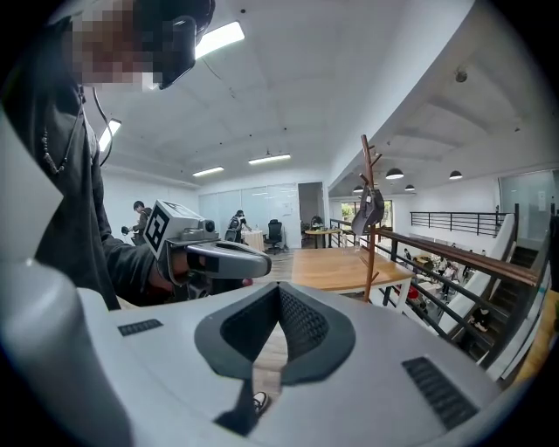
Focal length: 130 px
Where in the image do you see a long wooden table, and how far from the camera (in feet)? (341, 266), 3.5 ft
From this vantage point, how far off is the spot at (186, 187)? 14.7 ft.
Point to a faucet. Faucet not visible.
